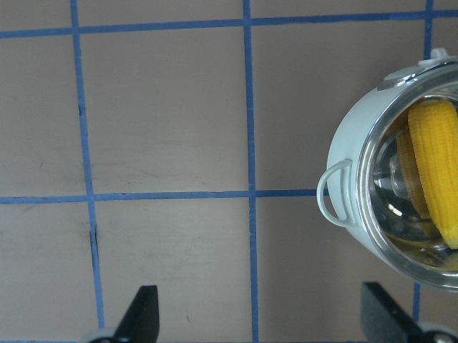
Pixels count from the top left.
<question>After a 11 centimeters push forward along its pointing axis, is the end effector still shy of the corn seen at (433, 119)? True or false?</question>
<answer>true</answer>
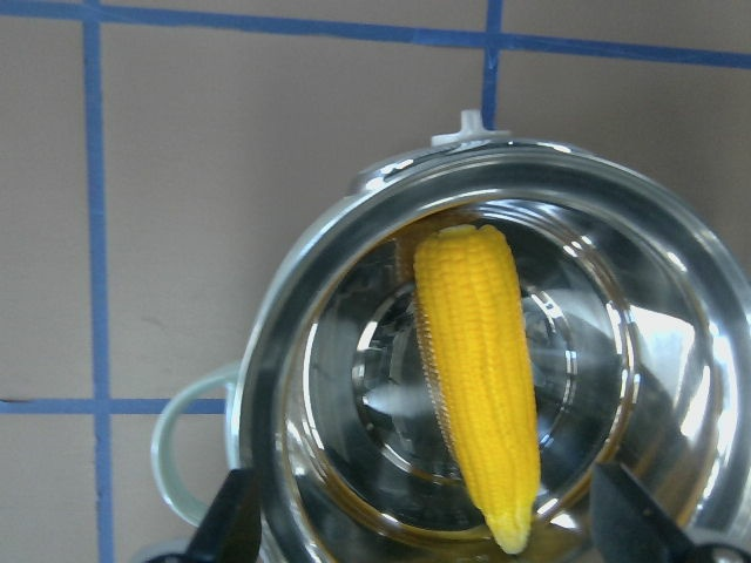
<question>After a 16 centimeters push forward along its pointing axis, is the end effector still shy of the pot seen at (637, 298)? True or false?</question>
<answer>false</answer>
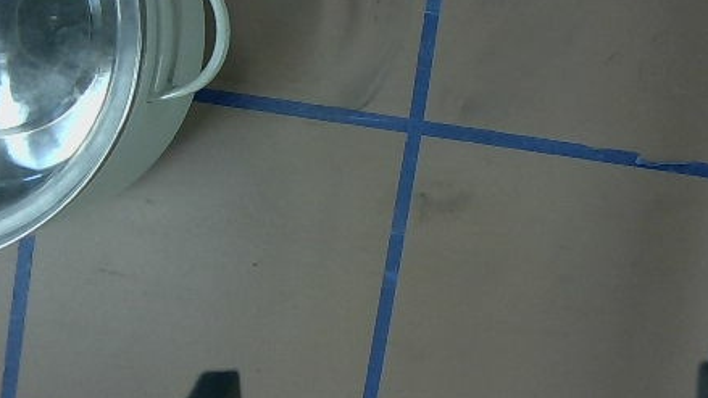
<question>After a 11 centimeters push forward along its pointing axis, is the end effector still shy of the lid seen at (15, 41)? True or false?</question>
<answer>true</answer>
